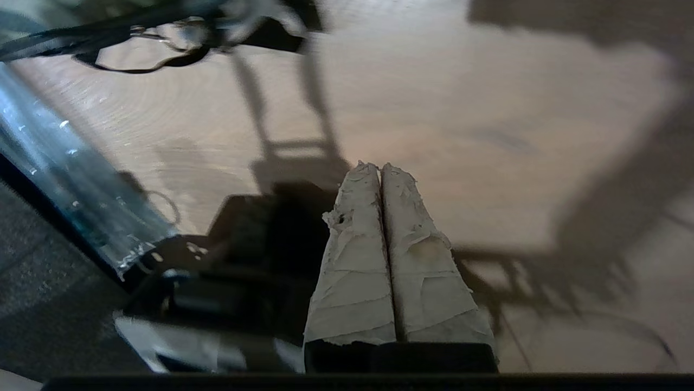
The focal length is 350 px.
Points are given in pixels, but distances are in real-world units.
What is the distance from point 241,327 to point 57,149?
483 mm

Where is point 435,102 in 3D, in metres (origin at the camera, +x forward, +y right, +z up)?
(0.397, 0.098, 0.106)

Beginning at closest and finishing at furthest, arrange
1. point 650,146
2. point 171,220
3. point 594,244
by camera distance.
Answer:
point 650,146, point 594,244, point 171,220

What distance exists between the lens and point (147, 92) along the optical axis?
0.500m

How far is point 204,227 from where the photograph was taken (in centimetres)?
70.1

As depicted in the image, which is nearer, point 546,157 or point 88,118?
point 546,157

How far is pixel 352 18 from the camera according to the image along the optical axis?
360 millimetres

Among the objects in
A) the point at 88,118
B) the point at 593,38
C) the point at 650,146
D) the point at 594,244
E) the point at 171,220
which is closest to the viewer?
the point at 593,38

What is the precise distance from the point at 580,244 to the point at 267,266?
0.430 m

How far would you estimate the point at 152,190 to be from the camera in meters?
0.662

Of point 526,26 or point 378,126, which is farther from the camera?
point 378,126

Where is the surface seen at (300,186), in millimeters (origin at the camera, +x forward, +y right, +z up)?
(546, -75, 16)

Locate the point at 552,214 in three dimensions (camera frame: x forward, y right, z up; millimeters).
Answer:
(459, 269, -24)

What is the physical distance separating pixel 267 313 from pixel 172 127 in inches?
13.00

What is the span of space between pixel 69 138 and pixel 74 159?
3.6 cm

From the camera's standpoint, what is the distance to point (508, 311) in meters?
0.637

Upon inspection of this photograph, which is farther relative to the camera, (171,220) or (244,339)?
(171,220)

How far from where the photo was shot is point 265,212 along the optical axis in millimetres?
501

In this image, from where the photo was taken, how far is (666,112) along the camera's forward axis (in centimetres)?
33.9

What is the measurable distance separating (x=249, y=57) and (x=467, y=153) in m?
0.289

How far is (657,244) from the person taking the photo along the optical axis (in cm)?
44.8

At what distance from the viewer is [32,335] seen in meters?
0.599

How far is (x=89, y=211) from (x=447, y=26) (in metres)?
0.681
